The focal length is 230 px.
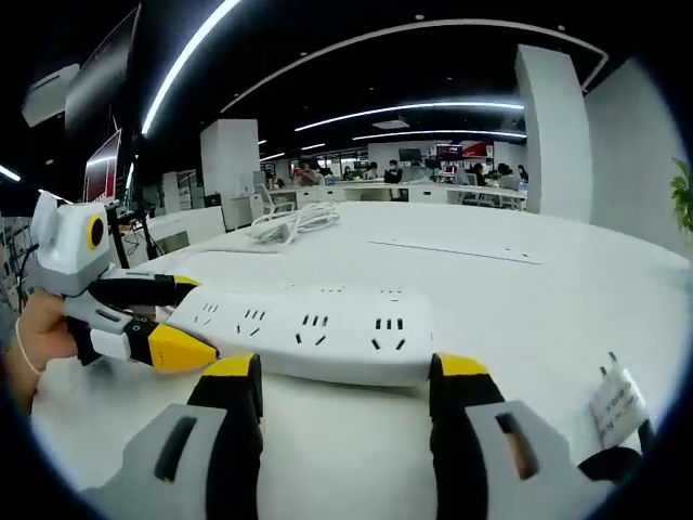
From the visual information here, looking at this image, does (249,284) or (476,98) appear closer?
(249,284)

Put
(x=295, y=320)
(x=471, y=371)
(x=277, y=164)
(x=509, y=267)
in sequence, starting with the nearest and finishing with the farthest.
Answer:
(x=471, y=371) < (x=295, y=320) < (x=509, y=267) < (x=277, y=164)

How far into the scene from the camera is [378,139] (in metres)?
4.88

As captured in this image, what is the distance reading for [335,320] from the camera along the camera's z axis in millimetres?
142

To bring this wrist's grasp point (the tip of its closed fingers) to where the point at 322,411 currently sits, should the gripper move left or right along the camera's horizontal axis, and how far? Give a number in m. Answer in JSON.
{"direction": "left", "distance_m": 0.025}

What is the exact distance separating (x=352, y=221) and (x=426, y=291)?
0.40m

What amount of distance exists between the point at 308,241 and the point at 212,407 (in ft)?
1.31

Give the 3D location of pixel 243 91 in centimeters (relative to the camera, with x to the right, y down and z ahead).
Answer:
(-178.2, -291.1, 289.9)

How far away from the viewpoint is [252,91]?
9.914 feet

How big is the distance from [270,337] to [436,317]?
13.8 centimetres

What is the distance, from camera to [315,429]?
10.0cm

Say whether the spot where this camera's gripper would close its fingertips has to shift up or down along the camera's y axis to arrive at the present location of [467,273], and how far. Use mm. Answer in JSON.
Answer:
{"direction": "up", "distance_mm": 36}

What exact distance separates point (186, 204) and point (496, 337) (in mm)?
6208

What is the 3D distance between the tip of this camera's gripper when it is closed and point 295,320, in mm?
50

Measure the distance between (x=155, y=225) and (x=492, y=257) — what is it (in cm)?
211.1

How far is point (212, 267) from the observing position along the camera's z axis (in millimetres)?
346

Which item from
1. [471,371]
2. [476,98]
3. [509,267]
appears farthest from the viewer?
[476,98]

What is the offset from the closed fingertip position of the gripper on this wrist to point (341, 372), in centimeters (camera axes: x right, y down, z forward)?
(-1.3, 0.7, -1.3)

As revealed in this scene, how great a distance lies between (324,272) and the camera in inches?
11.66

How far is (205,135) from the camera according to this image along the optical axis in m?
3.72

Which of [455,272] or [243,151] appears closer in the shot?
[455,272]

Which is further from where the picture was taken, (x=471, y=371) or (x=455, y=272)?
(x=455, y=272)

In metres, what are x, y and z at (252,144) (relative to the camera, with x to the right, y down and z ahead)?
(-1.971, -2.427, 4.160)

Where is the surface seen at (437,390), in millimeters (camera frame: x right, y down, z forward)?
(40, 57, 81)

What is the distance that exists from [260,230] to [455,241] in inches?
15.37

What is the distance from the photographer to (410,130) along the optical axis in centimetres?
461.8

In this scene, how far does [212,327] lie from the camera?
134 mm
